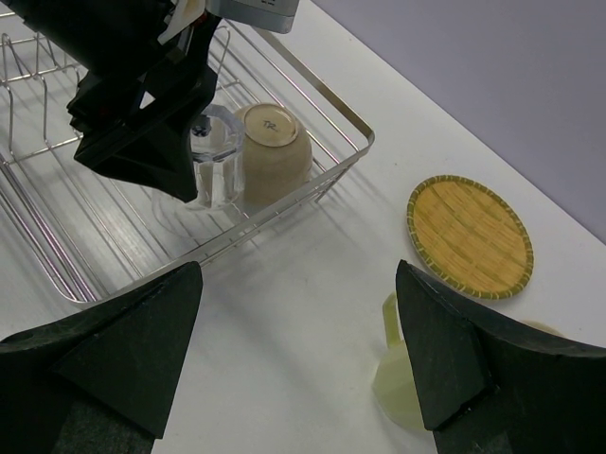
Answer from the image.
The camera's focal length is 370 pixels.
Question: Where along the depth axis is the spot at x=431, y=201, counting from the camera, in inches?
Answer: About 19.3 in

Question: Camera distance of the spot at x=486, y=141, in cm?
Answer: About 60.6 cm

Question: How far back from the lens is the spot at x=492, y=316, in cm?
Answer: About 9.1 cm

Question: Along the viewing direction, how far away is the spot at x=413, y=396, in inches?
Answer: About 11.0 in

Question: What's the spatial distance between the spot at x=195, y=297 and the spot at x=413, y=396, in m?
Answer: About 0.210 m

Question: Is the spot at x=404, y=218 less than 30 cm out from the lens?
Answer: No

